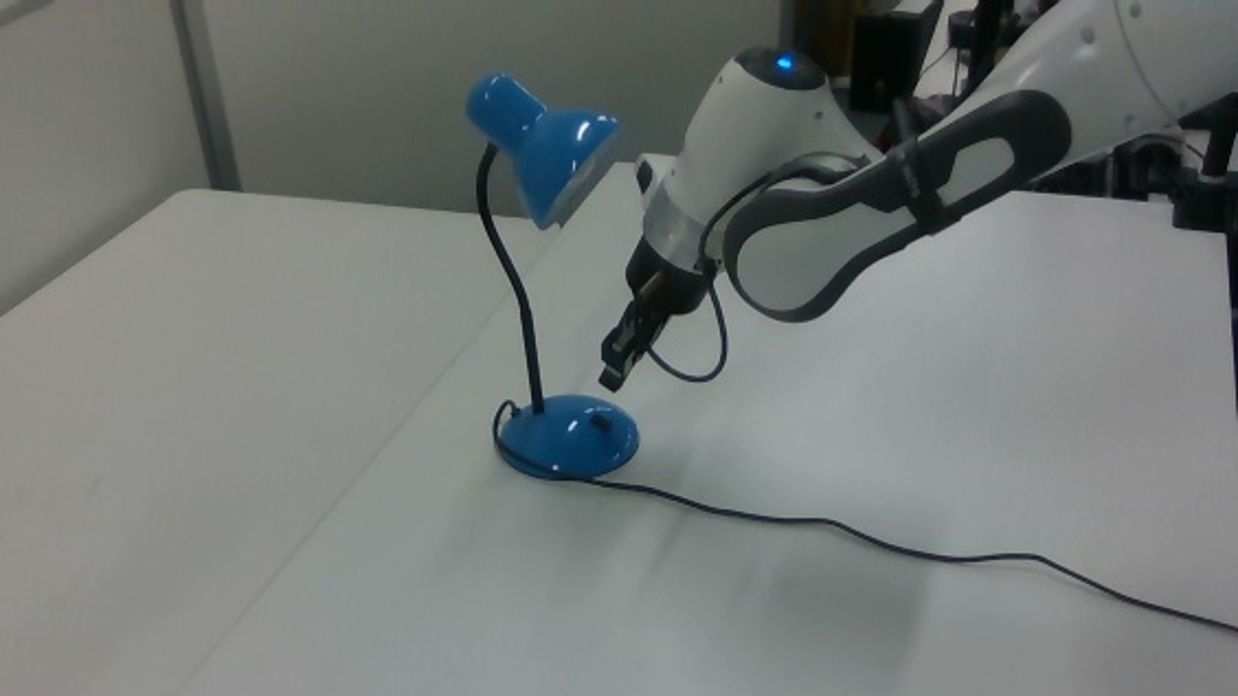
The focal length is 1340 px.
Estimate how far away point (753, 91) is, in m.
1.001
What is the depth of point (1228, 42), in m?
0.820
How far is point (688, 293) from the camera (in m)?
1.145
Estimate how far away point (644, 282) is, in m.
1.150
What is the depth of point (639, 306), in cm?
116.4
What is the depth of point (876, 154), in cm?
104.2
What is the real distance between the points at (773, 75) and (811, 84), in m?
0.029
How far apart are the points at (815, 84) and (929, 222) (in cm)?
16.4
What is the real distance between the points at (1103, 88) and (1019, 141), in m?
0.059
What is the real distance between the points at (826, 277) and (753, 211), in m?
0.072
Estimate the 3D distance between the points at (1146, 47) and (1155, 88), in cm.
2.8
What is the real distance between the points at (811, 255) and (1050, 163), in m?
0.168
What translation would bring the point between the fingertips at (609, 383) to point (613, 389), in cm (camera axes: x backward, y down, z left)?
0.8, 0.7, -0.4
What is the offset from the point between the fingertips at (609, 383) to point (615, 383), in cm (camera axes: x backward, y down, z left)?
1.8, 0.2, -0.5
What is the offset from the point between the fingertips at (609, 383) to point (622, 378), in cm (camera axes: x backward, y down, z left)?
2.1, -0.2, -1.1
